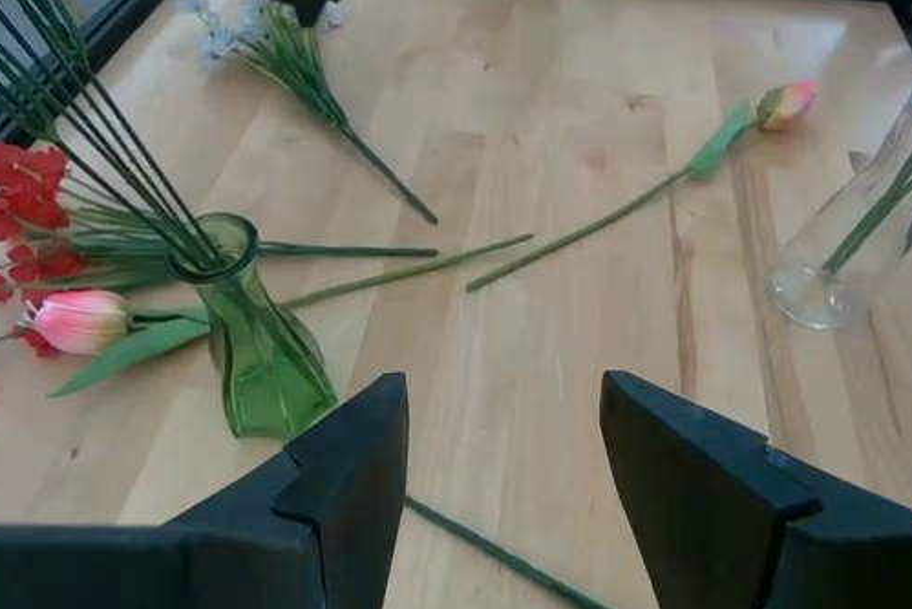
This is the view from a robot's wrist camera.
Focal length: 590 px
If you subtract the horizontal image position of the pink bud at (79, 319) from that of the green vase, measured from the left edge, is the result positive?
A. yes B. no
A
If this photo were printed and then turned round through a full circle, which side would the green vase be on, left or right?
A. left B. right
A
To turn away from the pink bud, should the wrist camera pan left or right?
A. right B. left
A
